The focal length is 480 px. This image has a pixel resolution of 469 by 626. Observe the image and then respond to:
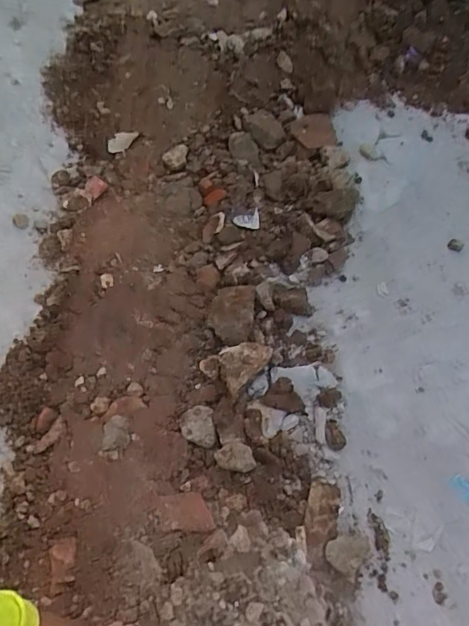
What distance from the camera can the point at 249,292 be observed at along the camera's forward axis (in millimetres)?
1161

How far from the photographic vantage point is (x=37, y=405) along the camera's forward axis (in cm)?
106.1

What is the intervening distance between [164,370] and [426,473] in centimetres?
62.6

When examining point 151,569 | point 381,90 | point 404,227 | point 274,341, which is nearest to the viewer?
point 151,569

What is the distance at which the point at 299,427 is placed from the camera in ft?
3.52

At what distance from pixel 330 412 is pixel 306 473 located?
0.15m

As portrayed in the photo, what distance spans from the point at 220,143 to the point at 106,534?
106.1 cm

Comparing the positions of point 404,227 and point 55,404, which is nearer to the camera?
point 55,404

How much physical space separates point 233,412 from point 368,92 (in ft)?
3.57

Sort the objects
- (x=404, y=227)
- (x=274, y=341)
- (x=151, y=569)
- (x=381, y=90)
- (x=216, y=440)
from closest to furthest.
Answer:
(x=151, y=569)
(x=216, y=440)
(x=274, y=341)
(x=404, y=227)
(x=381, y=90)

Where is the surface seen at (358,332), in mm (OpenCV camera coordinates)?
(301, 47, 1163)

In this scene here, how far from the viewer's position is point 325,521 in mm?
995

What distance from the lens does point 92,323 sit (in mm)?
1159

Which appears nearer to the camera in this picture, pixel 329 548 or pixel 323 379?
pixel 329 548

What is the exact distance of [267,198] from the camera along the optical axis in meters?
1.32

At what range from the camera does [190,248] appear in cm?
126.4

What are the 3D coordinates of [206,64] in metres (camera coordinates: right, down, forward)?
(-0.090, -0.798, 1.538)

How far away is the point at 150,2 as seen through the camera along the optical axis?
1.64 metres

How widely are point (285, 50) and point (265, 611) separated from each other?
1.56 metres

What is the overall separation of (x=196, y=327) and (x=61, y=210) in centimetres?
50.9

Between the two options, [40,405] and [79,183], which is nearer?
[40,405]

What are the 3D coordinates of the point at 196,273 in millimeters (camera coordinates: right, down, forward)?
(-99, -102, 1239)

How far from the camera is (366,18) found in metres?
1.61
